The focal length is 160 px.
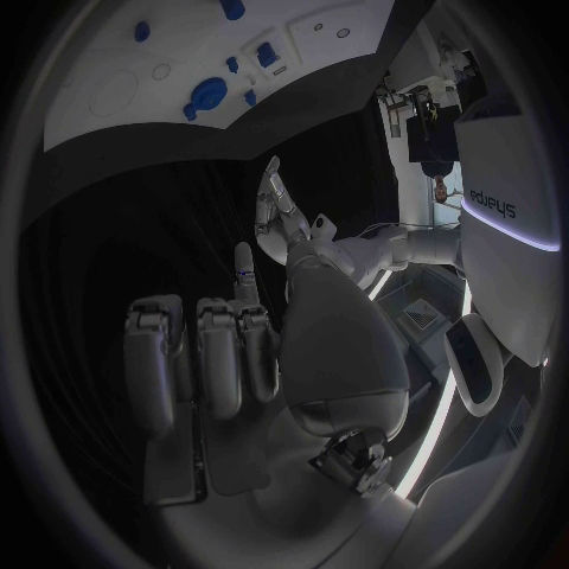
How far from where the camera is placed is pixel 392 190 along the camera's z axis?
4.635 ft

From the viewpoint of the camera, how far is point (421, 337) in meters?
1.818

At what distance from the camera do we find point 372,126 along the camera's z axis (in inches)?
45.55

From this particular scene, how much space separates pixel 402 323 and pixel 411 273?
1211mm

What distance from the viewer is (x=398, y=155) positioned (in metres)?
2.018

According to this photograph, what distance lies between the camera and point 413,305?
7.358 ft

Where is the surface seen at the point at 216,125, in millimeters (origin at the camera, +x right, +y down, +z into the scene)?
(-149, -296, 280)

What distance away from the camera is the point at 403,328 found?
2043 millimetres

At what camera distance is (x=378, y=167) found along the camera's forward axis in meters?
1.277

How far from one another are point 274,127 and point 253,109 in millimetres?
194

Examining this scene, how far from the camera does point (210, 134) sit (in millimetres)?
309

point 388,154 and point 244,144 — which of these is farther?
point 388,154

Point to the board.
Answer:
[107, 89]

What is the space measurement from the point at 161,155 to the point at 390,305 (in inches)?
124.17

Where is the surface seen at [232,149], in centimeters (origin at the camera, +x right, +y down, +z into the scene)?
(-17.3, -39.0, 48.3)

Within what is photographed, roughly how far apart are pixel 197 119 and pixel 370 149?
162.8cm

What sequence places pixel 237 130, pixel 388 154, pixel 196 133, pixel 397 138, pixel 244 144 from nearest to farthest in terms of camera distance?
pixel 196 133 → pixel 237 130 → pixel 244 144 → pixel 388 154 → pixel 397 138

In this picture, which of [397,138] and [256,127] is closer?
[256,127]
